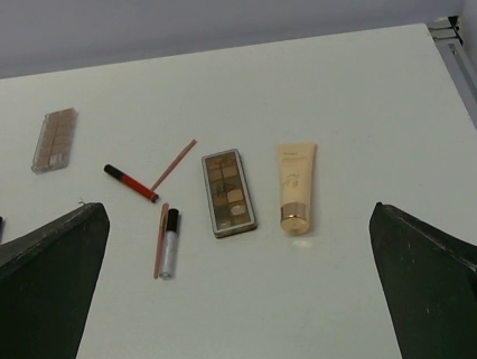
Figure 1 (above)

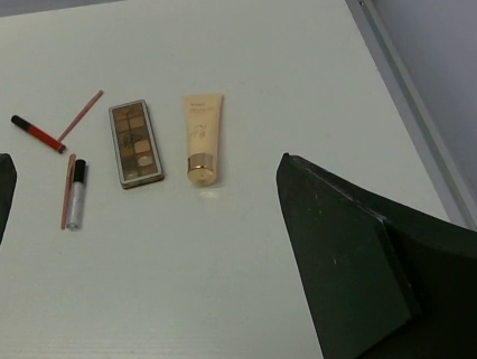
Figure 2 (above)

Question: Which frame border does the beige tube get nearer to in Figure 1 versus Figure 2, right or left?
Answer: Right

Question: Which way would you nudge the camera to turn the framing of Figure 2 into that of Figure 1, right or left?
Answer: Left

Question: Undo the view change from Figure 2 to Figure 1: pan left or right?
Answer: Right

